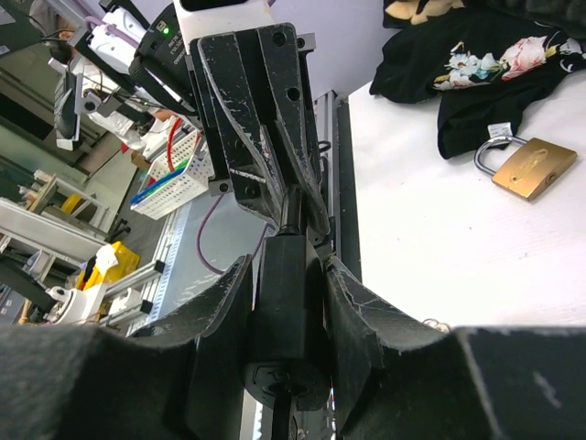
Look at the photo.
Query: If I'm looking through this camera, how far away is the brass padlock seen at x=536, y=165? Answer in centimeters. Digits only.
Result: 38.3
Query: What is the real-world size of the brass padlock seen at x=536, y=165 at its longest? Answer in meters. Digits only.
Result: 0.097
